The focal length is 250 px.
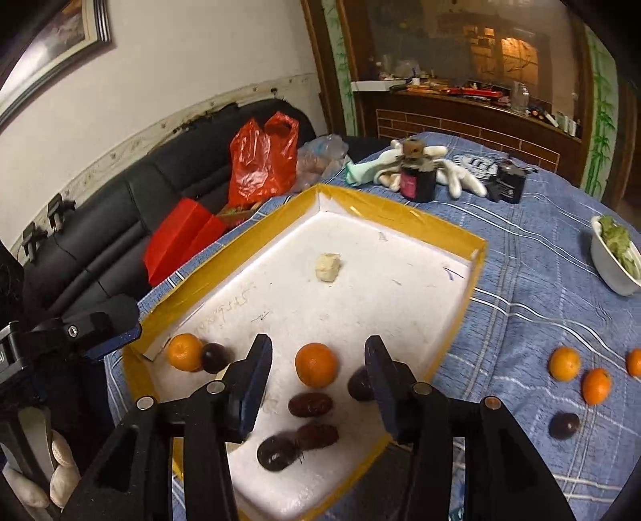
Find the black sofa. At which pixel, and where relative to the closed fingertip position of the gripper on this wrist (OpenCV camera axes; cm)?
[132,200], offset (-74.9, -34.8, 62.8)

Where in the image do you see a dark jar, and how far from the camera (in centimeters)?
[418,180], 31.0 centimeters

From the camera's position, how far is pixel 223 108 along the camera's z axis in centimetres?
103.5

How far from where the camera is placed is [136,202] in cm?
77.1

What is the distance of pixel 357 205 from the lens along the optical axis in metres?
0.299

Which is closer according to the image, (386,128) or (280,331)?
(280,331)

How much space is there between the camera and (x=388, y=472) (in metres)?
0.124

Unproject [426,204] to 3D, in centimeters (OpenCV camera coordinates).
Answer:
(15.9, -10.4, 32.0)

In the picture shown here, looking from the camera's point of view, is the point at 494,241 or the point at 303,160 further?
the point at 303,160

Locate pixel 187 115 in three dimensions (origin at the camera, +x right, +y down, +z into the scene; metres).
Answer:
(-0.668, -0.839, 0.942)

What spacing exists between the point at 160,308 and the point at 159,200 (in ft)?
2.816

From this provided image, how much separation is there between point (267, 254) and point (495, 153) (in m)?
0.585

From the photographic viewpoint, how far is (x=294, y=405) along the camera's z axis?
160 mm

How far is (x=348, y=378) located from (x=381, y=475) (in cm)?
8.2

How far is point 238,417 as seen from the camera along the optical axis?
6.5 cm

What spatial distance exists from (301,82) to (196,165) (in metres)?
1.022

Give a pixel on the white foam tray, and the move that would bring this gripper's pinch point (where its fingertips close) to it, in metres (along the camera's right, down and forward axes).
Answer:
(421, 289), offset (0.102, -0.024, 0.098)

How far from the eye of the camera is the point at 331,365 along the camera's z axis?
166 millimetres

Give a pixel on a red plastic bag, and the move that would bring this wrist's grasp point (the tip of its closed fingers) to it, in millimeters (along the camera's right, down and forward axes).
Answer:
[262,158], offset (-187, -443, 636)

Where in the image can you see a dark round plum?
(276, 453)

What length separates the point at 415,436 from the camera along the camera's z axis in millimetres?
60

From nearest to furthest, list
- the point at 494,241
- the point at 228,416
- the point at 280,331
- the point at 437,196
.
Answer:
the point at 228,416 → the point at 280,331 → the point at 494,241 → the point at 437,196

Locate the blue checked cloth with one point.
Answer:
(533,280)
